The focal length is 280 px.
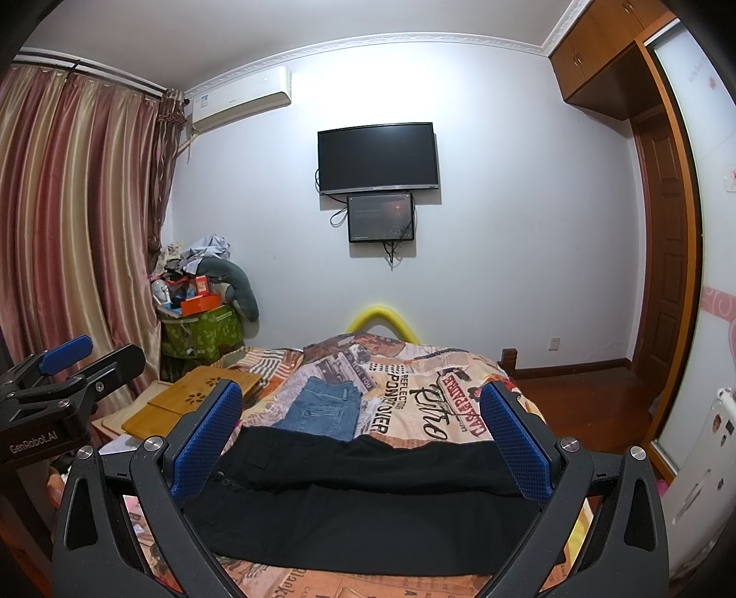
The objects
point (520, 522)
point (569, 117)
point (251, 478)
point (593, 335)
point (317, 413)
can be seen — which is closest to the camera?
point (520, 522)

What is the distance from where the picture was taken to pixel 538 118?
1.335 metres

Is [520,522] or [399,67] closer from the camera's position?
[520,522]

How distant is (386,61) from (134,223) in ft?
6.757

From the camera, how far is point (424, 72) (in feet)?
4.593

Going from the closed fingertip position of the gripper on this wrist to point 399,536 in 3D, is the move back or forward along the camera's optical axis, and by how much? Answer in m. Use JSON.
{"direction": "forward", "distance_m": 0.173}

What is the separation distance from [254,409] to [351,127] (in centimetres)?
162.7

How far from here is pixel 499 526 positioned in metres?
0.304

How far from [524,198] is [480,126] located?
0.539 m

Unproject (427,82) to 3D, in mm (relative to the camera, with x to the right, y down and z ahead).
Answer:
(452, -1482, 1417)

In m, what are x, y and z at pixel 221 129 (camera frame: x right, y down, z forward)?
(-1.072, -1.371, 1.714)

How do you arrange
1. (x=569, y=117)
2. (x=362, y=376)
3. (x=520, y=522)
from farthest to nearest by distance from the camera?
(x=569, y=117) → (x=362, y=376) → (x=520, y=522)

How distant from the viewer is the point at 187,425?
0.077 m

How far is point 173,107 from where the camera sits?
1.522 metres

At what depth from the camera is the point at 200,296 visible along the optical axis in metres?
1.536

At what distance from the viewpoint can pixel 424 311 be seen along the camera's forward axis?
1770 mm

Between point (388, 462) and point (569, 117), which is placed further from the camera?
point (569, 117)

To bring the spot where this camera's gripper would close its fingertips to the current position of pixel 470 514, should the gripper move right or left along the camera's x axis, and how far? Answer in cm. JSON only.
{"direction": "right", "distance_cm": 17.6}

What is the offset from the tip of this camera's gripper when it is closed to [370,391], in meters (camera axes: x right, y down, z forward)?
(0.034, 0.227, 0.717)

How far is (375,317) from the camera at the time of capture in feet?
5.941

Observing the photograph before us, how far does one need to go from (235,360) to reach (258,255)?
88.9 cm

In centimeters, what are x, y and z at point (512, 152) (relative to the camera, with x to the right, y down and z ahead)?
(98.4, -97.9, 144.0)

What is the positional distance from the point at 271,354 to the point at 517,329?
153.4 centimetres

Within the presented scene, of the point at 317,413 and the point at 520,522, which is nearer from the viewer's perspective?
the point at 520,522

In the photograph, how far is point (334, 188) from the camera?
5.337 ft

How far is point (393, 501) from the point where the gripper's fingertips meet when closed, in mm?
376

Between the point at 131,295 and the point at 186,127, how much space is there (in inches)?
58.93
